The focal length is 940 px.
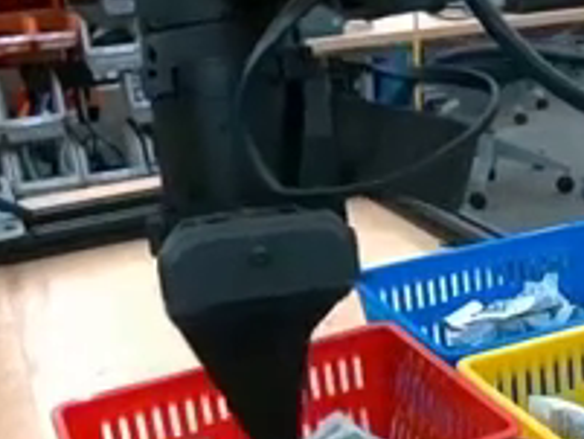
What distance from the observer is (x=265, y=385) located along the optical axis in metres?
0.32

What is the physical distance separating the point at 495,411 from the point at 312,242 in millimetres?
121

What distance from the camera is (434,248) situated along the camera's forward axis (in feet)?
2.21

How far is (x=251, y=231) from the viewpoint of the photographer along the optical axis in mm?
257

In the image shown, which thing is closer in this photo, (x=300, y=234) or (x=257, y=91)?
(x=300, y=234)

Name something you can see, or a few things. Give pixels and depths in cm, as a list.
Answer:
- red tray [140, 425]: 38.5 cm

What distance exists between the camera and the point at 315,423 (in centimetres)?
41.4

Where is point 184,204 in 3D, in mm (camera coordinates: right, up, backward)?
(-35, 4, -319)

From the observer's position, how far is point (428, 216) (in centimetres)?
71.5

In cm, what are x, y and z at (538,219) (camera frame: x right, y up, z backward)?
(84.7, -0.3, -320.6)

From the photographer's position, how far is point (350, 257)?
26.0cm

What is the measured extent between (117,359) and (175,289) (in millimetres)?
306

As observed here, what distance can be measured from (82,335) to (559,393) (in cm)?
31.0

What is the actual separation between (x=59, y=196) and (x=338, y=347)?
500mm

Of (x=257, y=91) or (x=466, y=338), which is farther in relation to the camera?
(x=466, y=338)

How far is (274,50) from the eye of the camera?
30.1 centimetres

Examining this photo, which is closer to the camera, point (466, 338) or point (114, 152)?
point (466, 338)

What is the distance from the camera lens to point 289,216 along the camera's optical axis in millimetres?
262
